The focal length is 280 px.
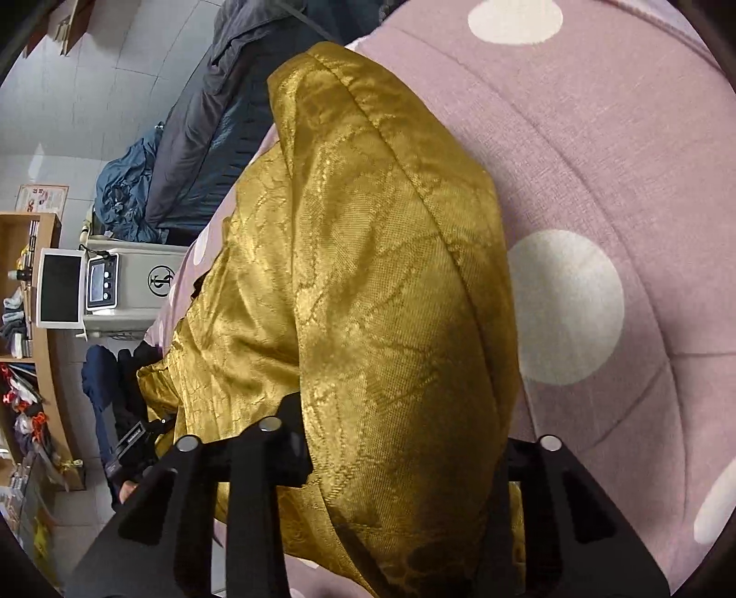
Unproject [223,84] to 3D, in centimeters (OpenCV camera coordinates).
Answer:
(-33.8, -51.6, 47.0)

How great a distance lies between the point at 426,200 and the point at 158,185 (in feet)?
4.767

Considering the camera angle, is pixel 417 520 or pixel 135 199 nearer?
pixel 417 520

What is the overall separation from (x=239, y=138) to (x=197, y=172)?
0.301 meters

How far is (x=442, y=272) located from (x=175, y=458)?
0.302ft

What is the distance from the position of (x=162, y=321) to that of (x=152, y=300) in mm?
655

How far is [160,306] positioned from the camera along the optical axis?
1028mm

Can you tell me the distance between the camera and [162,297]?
1.040m

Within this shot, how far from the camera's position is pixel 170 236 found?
135.2cm

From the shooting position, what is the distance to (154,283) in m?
1.017

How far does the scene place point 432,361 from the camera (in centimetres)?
6.1

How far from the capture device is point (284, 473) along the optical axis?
0.069 metres

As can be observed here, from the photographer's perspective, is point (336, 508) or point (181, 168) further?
point (181, 168)

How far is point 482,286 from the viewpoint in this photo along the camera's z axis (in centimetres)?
6.6

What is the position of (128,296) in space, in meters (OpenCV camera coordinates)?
(-1.014, -0.012, 0.907)

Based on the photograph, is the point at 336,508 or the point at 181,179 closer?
the point at 336,508

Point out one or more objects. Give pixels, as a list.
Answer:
- wooden shelf (43, 349)
- pink bedspread (621, 161)
- small screen (98, 282)

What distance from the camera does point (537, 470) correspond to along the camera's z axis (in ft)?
0.199
